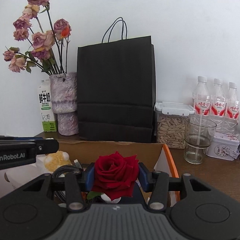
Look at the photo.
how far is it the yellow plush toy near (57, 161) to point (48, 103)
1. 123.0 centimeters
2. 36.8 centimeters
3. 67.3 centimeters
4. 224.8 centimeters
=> 2
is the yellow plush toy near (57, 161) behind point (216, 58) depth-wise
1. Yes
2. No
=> 2
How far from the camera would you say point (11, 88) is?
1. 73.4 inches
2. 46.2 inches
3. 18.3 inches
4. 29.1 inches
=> 4
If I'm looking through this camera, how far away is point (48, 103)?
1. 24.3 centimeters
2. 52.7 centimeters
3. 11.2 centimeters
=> 2
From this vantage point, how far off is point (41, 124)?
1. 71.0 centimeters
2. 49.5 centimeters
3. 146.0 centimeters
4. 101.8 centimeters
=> 1
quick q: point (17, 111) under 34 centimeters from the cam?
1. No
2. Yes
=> 1
